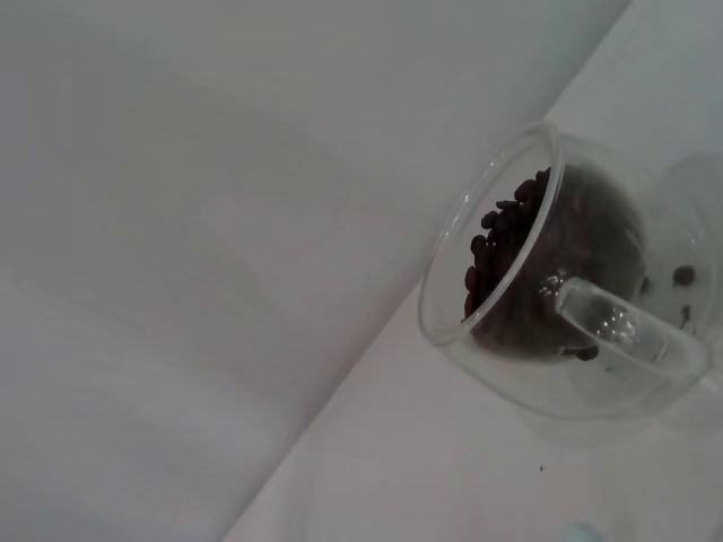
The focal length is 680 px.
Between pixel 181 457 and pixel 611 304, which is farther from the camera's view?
pixel 181 457

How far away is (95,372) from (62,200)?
0.177m

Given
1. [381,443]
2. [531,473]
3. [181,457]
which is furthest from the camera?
[181,457]

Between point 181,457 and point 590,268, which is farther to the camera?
point 181,457

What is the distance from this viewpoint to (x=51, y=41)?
1.552 ft

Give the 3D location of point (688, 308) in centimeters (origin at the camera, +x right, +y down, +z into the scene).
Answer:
(11.1, 1.3, 24.0)

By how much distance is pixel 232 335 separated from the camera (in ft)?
2.003

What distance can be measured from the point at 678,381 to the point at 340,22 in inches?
13.29

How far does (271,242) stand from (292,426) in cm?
20.9

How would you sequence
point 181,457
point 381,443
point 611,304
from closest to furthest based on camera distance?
point 611,304, point 381,443, point 181,457

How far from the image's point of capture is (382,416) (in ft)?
1.580

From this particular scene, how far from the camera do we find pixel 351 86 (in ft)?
1.604

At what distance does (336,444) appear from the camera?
556 mm

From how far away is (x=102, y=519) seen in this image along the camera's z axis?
2.452ft

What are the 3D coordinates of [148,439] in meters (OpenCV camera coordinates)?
(-0.218, 0.165, 0.681)

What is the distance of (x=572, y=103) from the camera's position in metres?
0.433

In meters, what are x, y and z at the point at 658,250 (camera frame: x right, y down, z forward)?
(0.113, -0.009, 0.269)

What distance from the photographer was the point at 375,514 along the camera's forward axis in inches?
16.49

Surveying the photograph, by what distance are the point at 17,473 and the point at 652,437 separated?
2.221 ft

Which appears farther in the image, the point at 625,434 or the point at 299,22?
the point at 299,22

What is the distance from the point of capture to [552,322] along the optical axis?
21.0 centimetres

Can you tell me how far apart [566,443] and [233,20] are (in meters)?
0.350

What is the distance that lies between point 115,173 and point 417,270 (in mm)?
249
